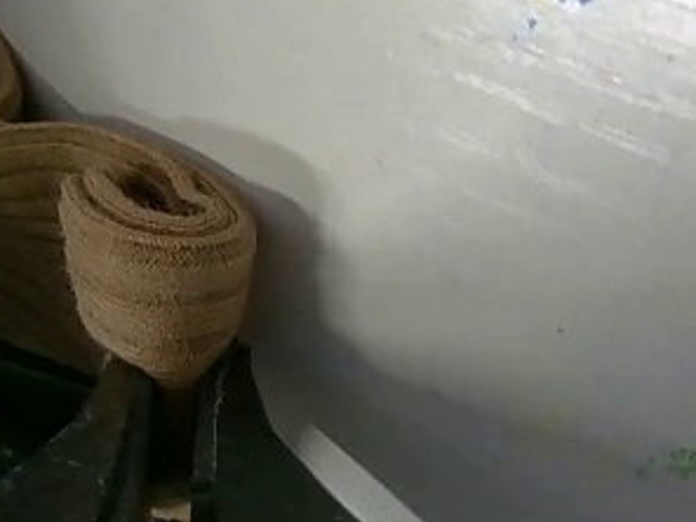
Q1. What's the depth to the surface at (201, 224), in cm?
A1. 12.9 centimeters

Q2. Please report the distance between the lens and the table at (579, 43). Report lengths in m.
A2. 0.086 meters

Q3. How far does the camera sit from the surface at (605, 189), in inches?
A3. 3.6 inches

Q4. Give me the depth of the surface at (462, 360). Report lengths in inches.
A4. 4.6 inches

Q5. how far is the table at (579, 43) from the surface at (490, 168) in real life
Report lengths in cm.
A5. 1.8 centimeters

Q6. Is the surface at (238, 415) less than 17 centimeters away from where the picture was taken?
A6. yes

